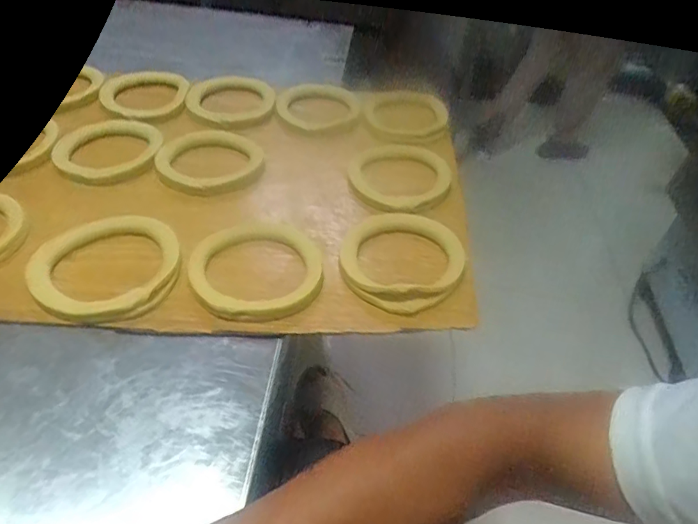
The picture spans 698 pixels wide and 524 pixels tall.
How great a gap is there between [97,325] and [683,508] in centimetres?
52.7

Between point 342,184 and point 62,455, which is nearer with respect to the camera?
point 62,455

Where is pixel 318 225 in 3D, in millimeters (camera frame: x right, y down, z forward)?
(-40, -50, 686)

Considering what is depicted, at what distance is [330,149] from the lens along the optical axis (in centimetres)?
84.2

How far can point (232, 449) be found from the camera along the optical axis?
45.0 cm

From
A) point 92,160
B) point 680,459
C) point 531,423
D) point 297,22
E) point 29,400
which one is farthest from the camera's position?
point 297,22

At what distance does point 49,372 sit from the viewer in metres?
0.502

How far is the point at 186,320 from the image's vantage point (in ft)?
1.796

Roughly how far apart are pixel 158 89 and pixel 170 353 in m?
0.568

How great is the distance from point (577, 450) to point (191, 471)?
1.018ft

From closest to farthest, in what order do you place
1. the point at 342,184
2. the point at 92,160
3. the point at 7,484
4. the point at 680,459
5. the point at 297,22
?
the point at 680,459 < the point at 7,484 < the point at 342,184 < the point at 92,160 < the point at 297,22

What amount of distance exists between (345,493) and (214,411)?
0.173 m

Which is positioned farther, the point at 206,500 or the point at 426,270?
the point at 426,270

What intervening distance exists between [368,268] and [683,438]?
1.282 feet

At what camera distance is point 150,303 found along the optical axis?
0.550 m

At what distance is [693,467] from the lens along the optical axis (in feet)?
0.861

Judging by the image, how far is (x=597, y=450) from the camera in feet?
1.058

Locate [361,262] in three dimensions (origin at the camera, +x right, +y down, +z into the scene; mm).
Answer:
(15, 1, 621)

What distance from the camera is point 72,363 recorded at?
1.667ft

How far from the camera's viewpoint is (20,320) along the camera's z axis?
552mm

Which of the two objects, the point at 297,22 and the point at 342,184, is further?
the point at 297,22

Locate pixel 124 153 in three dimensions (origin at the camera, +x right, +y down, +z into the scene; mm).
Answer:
(-363, -176, 822)

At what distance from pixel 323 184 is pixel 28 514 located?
0.529 meters
